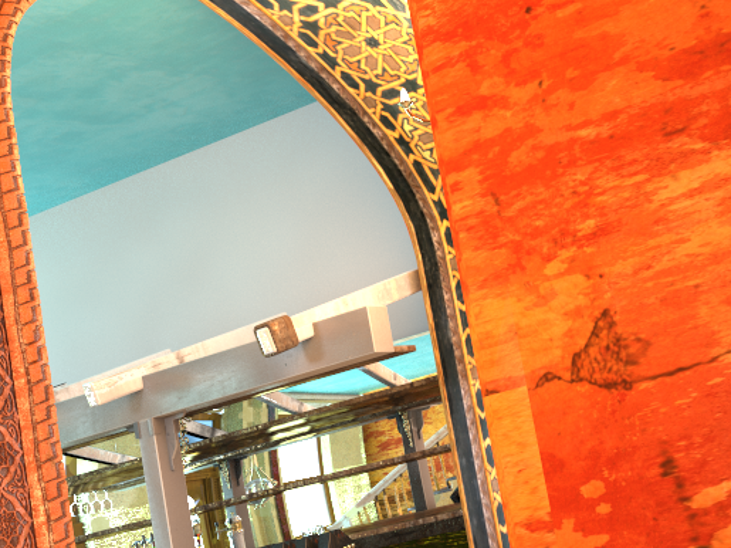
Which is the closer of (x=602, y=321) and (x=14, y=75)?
(x=602, y=321)

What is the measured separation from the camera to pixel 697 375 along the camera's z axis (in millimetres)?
1885

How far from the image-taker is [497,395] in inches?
83.8

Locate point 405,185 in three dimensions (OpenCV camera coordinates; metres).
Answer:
(0.24, -0.54, 7.61)

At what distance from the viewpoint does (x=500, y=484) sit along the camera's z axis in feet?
6.98

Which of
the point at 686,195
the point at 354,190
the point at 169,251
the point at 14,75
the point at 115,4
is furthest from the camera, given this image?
the point at 169,251

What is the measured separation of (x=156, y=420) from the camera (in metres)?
7.73

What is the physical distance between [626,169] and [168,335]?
26.7 ft

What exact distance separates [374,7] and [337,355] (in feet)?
6.15

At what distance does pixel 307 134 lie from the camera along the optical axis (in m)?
9.11

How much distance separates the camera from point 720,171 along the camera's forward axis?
188cm

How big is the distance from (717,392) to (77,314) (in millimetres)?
9048

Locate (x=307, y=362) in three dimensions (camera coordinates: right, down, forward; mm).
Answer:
(-288, 490, 7000)

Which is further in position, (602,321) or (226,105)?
(226,105)

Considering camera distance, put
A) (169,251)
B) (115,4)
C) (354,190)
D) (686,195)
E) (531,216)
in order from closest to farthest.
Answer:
(686,195) → (531,216) → (115,4) → (354,190) → (169,251)

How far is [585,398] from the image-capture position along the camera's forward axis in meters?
2.02

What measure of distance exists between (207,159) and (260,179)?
21.2 inches

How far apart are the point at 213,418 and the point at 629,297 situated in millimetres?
7710

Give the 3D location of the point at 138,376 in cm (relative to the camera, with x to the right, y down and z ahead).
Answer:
(-126, 61, 777)

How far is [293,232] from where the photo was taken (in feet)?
30.0

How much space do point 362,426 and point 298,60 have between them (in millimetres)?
2698

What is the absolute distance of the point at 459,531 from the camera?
26.5 ft
